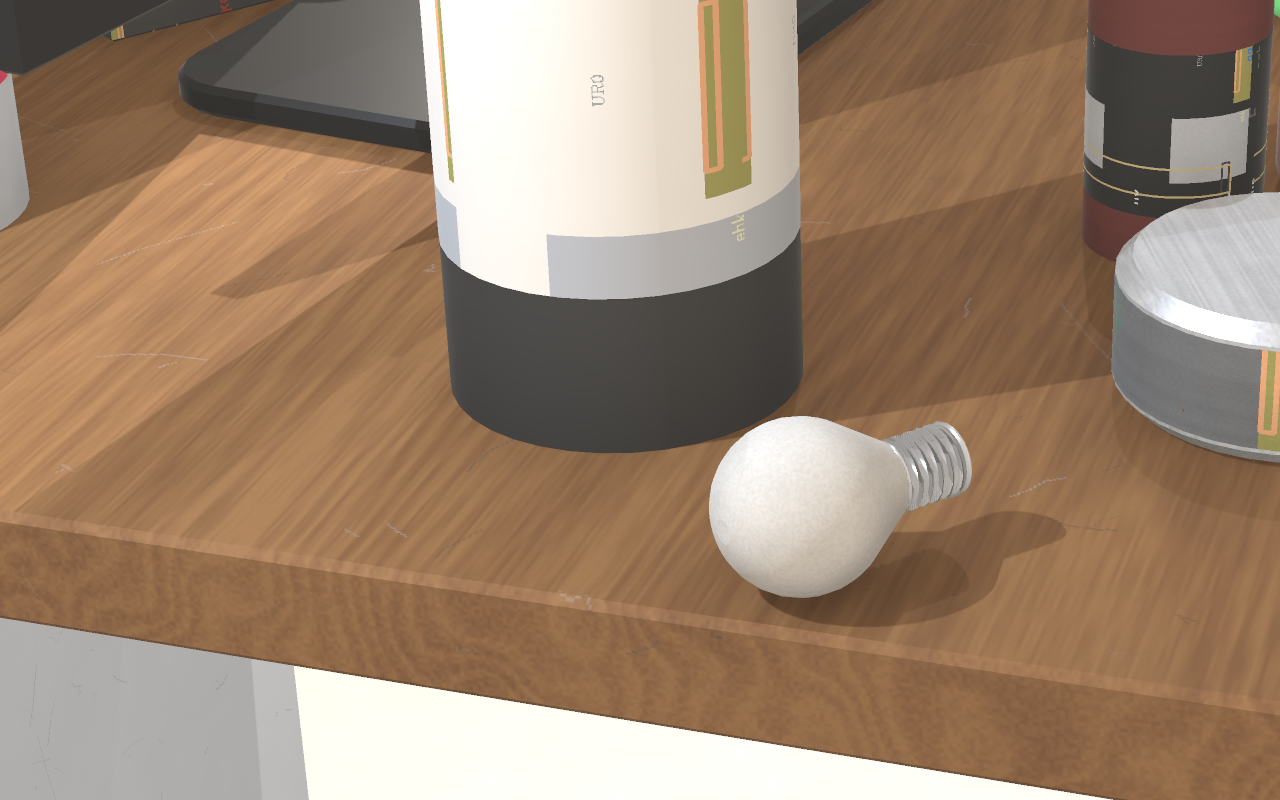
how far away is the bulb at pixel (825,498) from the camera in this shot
59.7 centimetres
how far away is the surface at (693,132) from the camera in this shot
65.0 centimetres
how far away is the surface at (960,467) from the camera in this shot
62.4 centimetres
